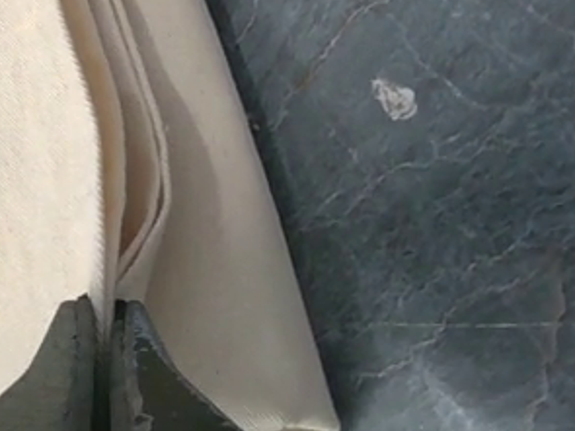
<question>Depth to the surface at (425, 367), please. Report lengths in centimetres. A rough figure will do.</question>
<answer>Approximately 16 centimetres.</answer>
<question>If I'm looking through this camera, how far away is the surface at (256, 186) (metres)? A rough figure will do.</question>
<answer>About 0.18 metres from the camera.</answer>
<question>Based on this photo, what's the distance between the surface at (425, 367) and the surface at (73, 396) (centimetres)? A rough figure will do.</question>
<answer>The distance is about 9 centimetres.</answer>
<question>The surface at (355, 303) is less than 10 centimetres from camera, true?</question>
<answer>nope</answer>
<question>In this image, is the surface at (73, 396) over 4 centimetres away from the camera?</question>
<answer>yep</answer>
